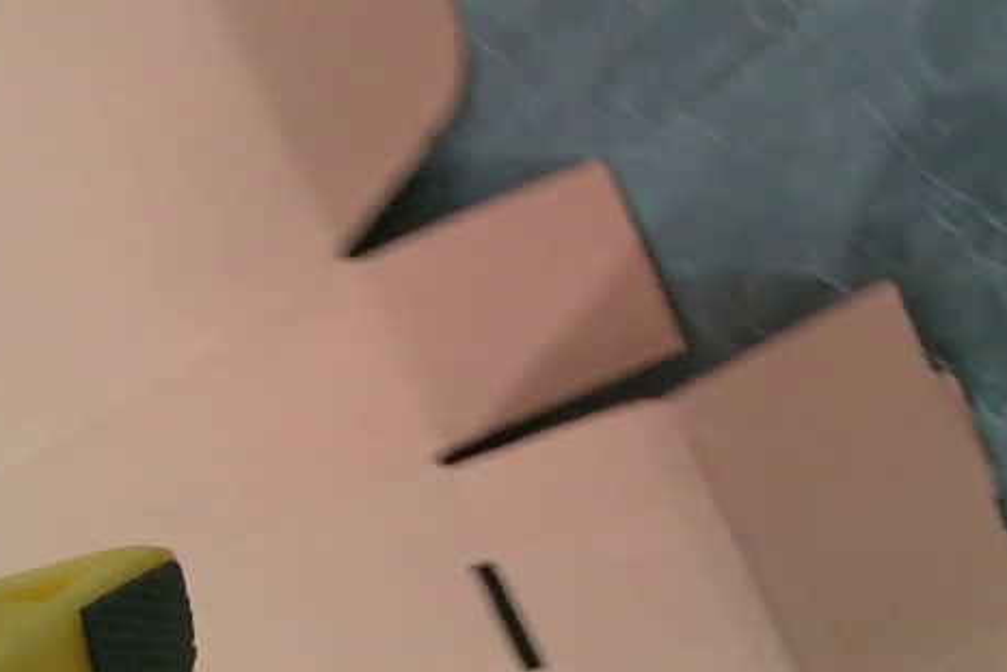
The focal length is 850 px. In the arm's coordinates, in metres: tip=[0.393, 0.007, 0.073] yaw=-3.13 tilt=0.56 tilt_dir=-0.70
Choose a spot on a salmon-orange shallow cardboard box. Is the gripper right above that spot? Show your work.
Salmon-orange shallow cardboard box: pixel (182, 37)
Going straight down, the gripper lands at: (696, 492)
Offset right in the image ~ -0.104 m
Offset up in the image ~ 0.072 m
Image right, in the arm's axes = (cos(yaw), sin(yaw)) = (cos(-3.13), sin(-3.13)) = (-1.000, -0.012)
Image up, in the arm's axes = (-sin(yaw), cos(yaw)) = (0.012, -1.000)
Move = offset right * image right + offset up * image up = -0.104 * (-1.000, -0.012) + 0.072 * (0.012, -1.000) = (0.105, -0.071) m
Goal = tip + move = (0.393, 0.007) + (0.105, -0.071) = (0.498, -0.064) m
Distance to move = sqrt(0.105**2 + (-0.071)**2) = 0.127 m
Lined up (within 0.02 m)? 0.127 >= 0.02, so no
